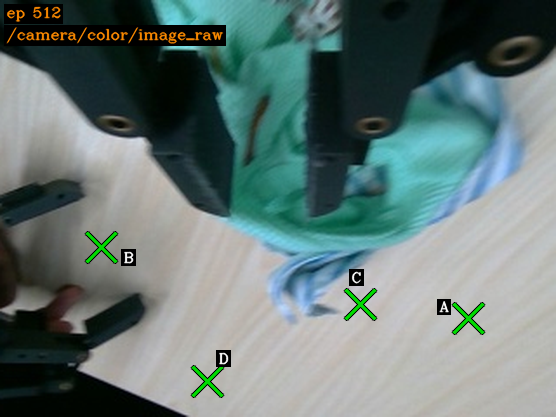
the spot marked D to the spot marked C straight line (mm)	166
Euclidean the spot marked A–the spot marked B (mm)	248
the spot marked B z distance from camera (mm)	263
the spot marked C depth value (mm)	248
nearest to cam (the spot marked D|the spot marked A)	spot marked A
